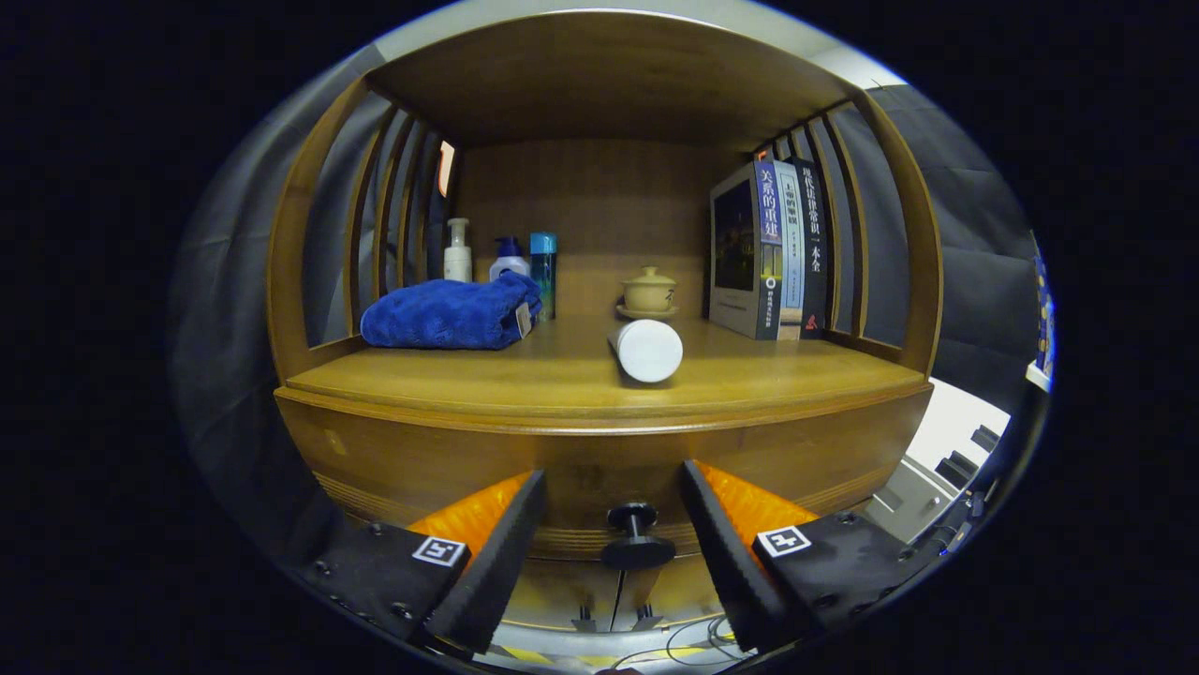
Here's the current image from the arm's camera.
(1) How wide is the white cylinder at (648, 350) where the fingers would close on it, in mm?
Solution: Somewhere near 41 millimeters.
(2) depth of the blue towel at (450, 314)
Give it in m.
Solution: 0.273 meters, roughly.
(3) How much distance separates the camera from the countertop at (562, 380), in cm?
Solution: Approximately 20.0 centimeters.
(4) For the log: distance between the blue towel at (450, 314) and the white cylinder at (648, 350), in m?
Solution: That's roughly 0.206 meters.
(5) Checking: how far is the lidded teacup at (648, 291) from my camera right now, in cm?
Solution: Maybe 43.3 centimeters.
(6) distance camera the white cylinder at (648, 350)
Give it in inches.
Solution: Approximately 7.2 inches.
